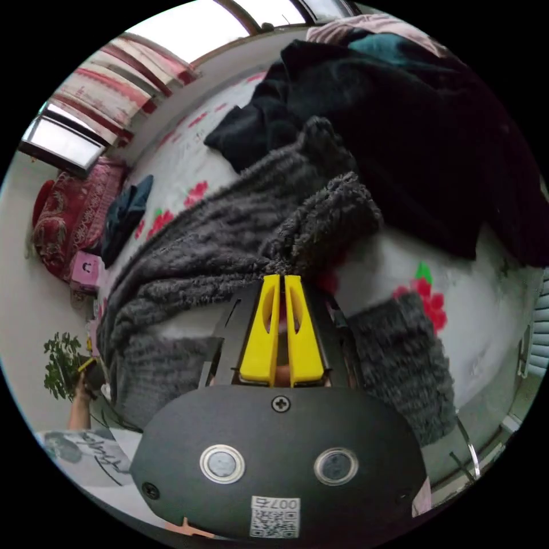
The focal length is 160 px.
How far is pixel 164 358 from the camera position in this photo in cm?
28.5

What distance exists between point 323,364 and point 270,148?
0.39 metres

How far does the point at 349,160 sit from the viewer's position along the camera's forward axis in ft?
0.56

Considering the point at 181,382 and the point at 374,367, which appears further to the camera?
the point at 181,382

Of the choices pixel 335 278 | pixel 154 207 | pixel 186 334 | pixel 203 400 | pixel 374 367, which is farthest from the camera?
pixel 154 207

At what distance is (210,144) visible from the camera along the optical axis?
1.339 feet

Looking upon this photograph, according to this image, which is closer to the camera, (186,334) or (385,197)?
(385,197)

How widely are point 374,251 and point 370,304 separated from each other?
0.244 feet

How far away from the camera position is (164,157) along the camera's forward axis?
66.5cm

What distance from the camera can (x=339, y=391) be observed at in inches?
1.84

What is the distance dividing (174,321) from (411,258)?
462 millimetres

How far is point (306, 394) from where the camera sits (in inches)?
1.86

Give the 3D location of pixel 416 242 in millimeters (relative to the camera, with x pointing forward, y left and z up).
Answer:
(179, -203, 56)

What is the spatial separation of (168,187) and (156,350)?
59.8 centimetres

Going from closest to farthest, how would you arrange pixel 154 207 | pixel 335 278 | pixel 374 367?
1. pixel 374 367
2. pixel 335 278
3. pixel 154 207

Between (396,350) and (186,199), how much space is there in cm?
58.5

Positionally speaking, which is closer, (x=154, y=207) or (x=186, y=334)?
(x=186, y=334)

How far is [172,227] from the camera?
0.34 m

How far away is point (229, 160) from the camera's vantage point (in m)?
0.34

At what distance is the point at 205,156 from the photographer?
438mm

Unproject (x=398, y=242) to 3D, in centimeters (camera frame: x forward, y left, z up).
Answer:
(19.0, -17.4, 5.5)

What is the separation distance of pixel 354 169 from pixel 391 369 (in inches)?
10.15

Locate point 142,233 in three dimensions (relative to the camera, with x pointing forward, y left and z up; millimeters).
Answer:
(507, 550, 194)
